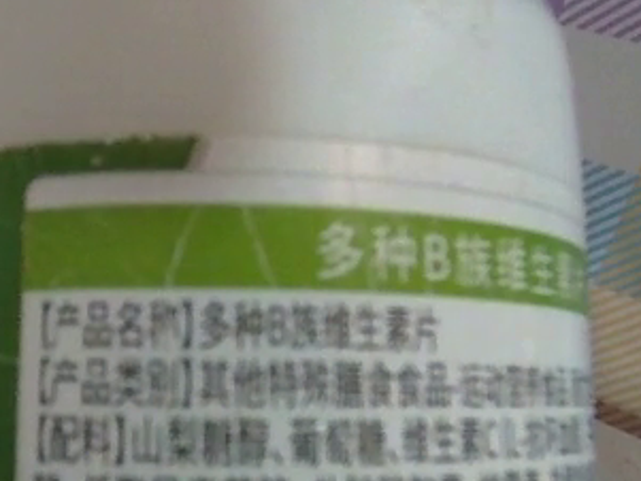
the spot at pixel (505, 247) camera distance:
2.2 inches
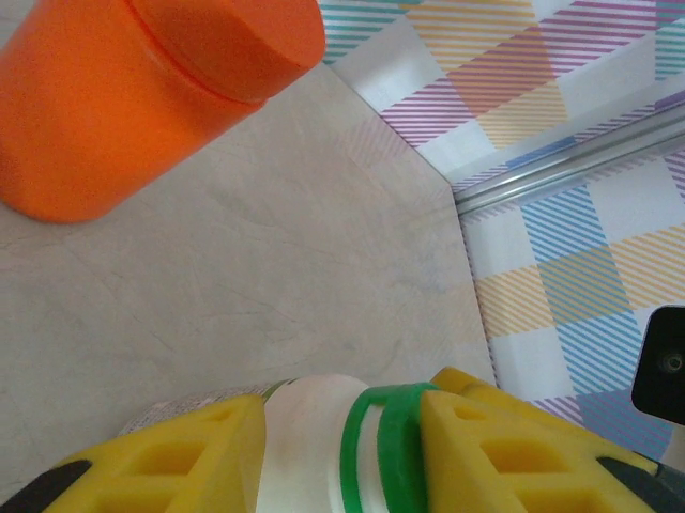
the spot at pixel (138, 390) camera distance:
6.0 inches
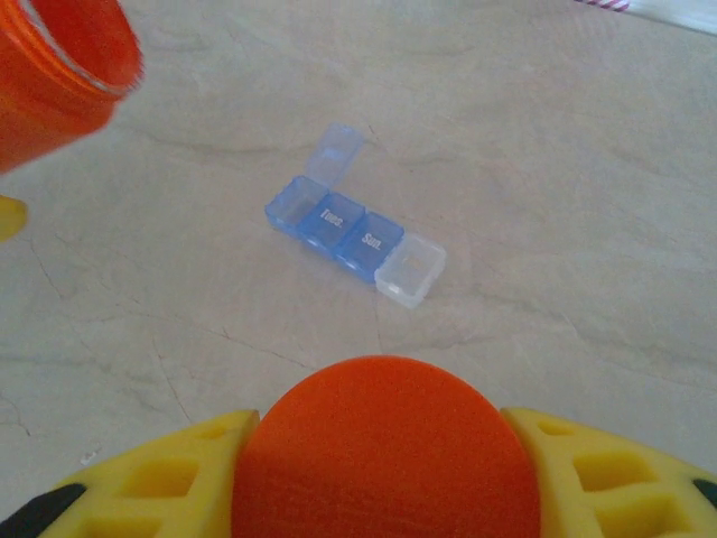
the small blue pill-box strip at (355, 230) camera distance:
10.7 inches
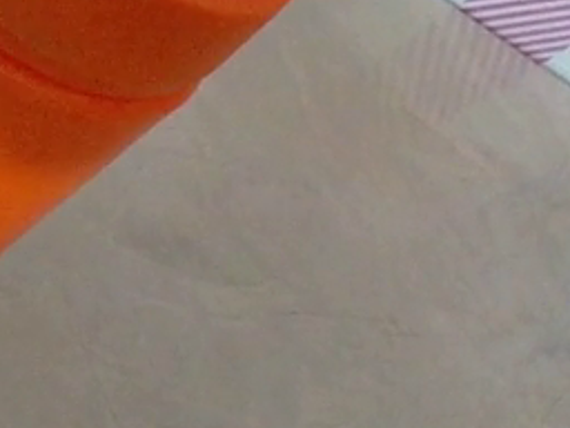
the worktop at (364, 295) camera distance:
11.1 inches
